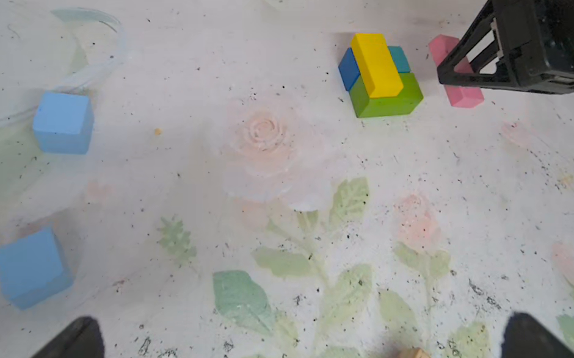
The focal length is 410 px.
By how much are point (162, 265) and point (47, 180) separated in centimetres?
9.8

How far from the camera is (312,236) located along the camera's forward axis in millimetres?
336

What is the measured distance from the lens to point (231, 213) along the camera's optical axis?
0.326 meters

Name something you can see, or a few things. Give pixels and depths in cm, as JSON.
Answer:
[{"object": "partly built tower", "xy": [378, 72], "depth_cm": 36.0}]

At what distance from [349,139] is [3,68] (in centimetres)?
28.8

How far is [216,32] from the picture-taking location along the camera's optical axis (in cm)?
38.7

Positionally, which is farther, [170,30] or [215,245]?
[170,30]

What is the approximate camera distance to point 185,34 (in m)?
0.377

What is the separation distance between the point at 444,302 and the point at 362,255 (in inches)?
2.96

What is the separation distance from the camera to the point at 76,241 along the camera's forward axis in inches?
11.52

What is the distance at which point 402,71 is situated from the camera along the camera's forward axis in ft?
1.274

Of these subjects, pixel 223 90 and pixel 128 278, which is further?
pixel 223 90

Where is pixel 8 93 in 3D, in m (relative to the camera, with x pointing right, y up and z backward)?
(-0.210, 0.063, -0.316)

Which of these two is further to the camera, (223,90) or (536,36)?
(223,90)

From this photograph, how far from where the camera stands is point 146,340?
0.283 m

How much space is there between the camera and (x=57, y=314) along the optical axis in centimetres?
27.6

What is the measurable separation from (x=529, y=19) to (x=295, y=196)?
0.680ft

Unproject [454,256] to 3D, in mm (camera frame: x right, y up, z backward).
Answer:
(144, -59, -362)
